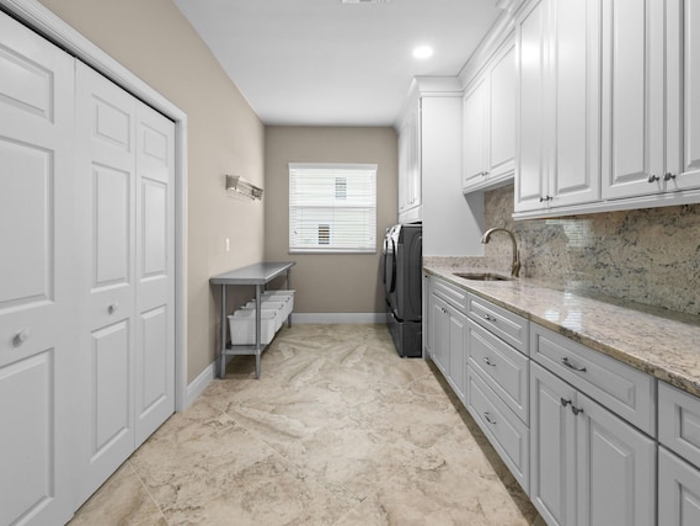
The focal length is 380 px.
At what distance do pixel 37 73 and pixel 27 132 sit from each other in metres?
0.24

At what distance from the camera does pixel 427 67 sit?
11.0 ft

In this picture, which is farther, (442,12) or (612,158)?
(442,12)

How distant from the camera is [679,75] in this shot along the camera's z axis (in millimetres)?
1201

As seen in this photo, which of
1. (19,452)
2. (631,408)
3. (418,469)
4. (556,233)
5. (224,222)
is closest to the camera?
(631,408)

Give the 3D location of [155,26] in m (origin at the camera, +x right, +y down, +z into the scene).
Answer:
(-1.12, -1.36, 2.16)

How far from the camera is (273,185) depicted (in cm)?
513

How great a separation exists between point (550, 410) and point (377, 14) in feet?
8.48

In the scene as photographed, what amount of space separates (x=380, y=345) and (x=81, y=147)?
3229 millimetres

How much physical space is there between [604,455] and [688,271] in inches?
35.5

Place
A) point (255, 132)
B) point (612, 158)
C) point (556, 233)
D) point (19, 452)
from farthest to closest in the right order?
point (255, 132)
point (556, 233)
point (612, 158)
point (19, 452)

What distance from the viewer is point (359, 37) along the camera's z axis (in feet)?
9.36

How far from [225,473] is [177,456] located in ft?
1.11

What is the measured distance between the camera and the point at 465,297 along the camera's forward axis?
2.38 m

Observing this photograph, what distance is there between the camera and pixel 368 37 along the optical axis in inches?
112

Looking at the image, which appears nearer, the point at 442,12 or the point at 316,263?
the point at 442,12

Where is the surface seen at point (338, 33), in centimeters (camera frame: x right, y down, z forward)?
(-8, -170, 280)

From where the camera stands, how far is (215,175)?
316 cm

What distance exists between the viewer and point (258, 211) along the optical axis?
4.77 m

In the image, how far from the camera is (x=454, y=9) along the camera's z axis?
8.25 feet

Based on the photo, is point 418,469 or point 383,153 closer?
point 418,469

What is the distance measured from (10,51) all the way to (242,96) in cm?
293

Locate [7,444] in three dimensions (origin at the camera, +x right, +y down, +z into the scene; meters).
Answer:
(-1.15, 0.61, 1.25)
